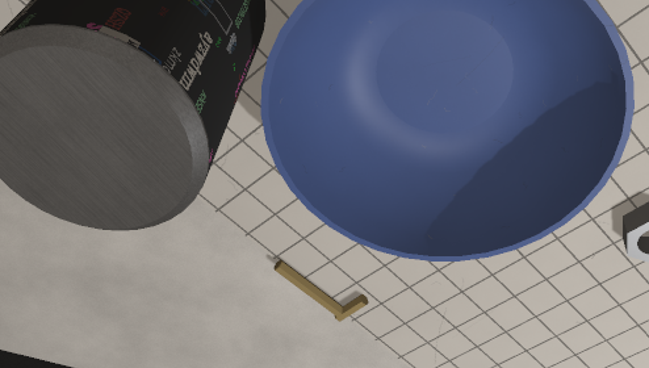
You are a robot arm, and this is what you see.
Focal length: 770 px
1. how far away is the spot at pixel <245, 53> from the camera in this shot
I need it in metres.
Its depth is about 0.287 m.
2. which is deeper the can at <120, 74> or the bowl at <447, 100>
The bowl, it's more distant.
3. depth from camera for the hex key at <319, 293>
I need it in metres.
0.417 m.
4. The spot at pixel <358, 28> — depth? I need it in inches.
Roughly 12.5 in.
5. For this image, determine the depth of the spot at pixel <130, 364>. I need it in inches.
Somewhere near 19.0 in.
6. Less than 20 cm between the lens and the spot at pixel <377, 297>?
no
